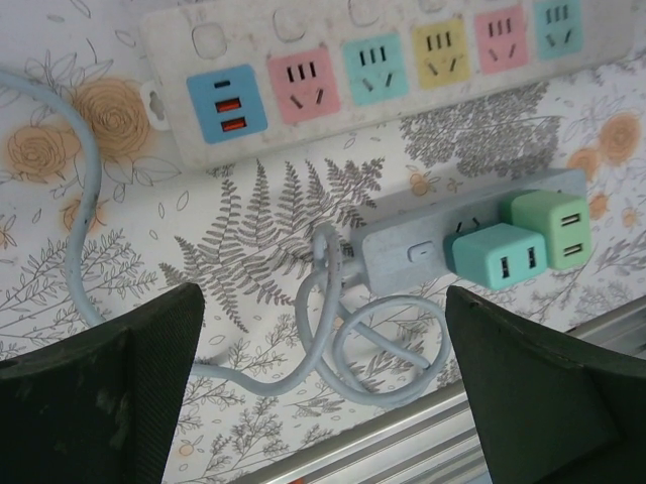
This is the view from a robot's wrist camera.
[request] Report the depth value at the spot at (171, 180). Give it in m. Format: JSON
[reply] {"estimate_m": 0.232}
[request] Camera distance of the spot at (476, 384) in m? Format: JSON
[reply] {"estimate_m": 0.119}
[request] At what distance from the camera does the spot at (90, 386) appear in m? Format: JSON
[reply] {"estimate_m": 0.078}
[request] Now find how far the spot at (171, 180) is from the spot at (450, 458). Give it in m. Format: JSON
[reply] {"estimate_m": 0.316}
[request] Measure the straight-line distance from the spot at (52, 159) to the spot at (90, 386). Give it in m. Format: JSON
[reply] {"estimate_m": 0.184}
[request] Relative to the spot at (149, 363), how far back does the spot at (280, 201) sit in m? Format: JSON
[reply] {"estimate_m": 0.147}
